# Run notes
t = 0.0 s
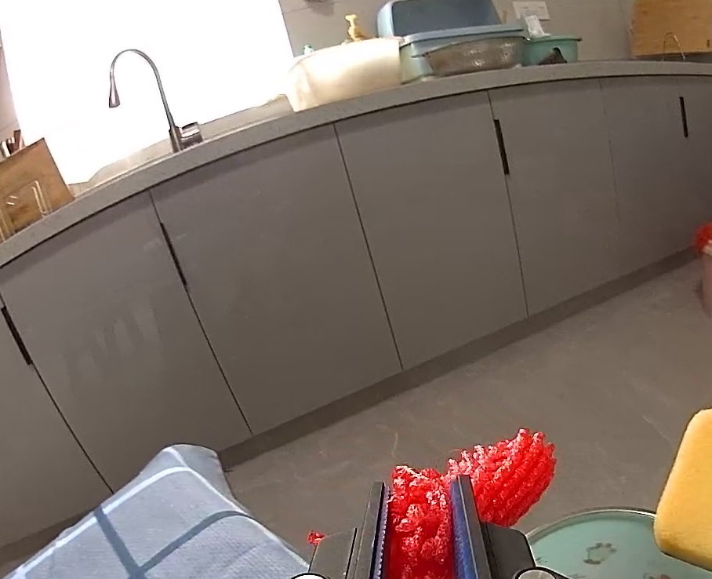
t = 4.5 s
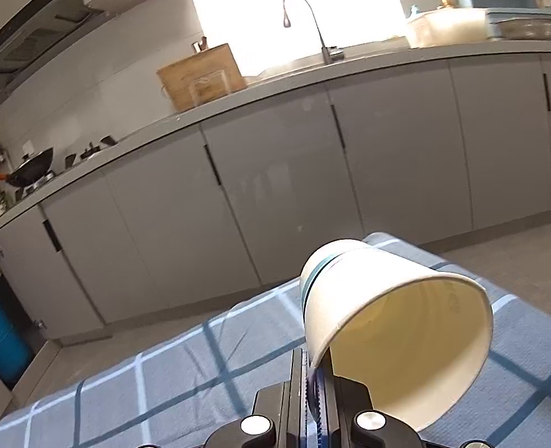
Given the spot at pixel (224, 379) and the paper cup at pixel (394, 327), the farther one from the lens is the spot at pixel (224, 379).
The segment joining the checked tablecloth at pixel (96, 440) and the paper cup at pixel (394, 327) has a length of 349 mm.
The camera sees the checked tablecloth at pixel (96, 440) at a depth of 292 mm.
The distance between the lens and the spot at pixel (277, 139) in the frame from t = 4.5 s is 1121 mm.
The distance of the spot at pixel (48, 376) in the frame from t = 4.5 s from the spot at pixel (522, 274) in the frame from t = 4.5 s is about 2173 mm.
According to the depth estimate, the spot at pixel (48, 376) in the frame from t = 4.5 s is 1396 mm from the camera.
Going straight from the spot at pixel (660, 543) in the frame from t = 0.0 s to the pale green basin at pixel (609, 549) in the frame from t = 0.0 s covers 245 mm.
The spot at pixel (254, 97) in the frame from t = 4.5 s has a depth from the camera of 1067 mm.
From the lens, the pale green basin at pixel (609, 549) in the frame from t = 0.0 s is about 339 mm away.
